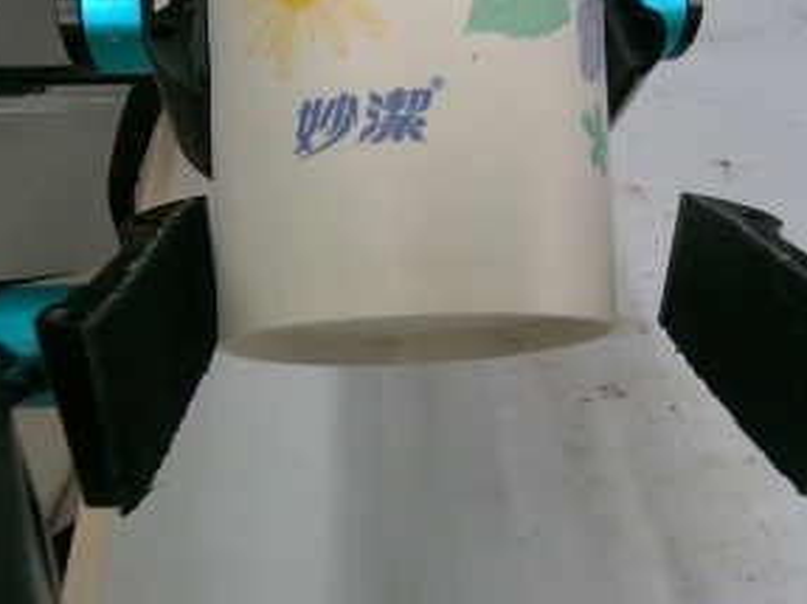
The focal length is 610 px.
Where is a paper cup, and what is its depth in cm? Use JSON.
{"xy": [411, 220], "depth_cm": 7.6}
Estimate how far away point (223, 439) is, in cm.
20.0
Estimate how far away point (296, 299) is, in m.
0.09
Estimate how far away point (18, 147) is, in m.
1.26
